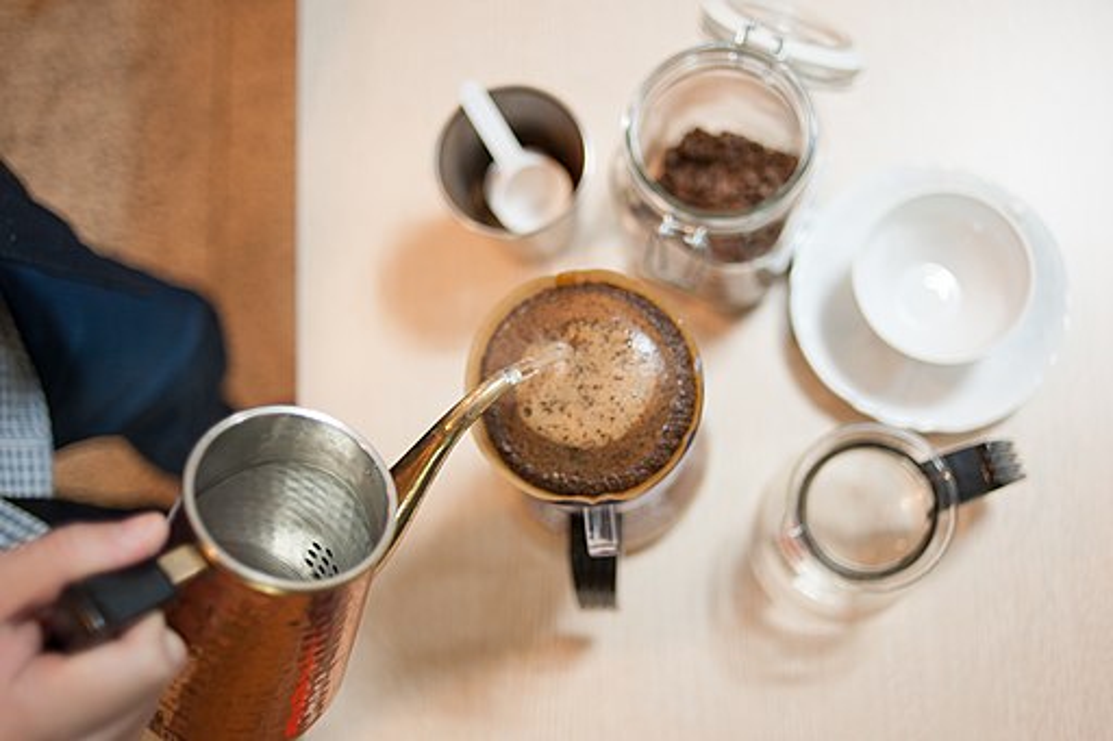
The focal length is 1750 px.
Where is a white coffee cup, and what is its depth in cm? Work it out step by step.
Position in the image: (944, 277)
Edges: (853, 285), (1033, 270)
Apparent span = sqrt((1033 - 853)^2 + (285 - 270)^2) = 181 px
Actual span ≈ 9.4 cm
Distance from the camera = focal length * actual span / apparent span = 1750 * 9.4 / 181 = 90.9 cm
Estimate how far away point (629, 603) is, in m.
0.892
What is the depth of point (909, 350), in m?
0.874
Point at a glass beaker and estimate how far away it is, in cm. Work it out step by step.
Position in the image: (868, 516)
Edges: (757, 576), (1007, 442)
Apparent span = sqrt((1007 - 757)^2 + (576 - 442)^2) = 284 px
Actual span ≈ 14.3 cm
Distance from the camera = focal length * actual span / apparent span = 1750 * 14.3 / 284 = 88.1 cm
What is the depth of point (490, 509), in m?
0.906
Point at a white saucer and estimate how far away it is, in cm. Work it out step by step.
Position in the image: (894, 370)
Edges: (796, 257), (1044, 372)
Apparent span = sqrt((1044 - 796)^2 + (372 - 257)^2) = 273 px
Actual span ≈ 14.1 cm
Distance from the camera = focal length * actual span / apparent span = 1750 * 14.1 / 273 = 90.4 cm
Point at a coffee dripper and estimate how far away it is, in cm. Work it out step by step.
Position in the image: (553, 487)
Edges: (574, 270), (614, 605)
Apparent span = sqrt((614 - 574)^2 + (605 - 270)^2) = 337 px
Actual span ≈ 16.2 cm
Distance from the camera = focal length * actual span / apparent span = 1750 * 16.2 / 337 = 84.1 cm
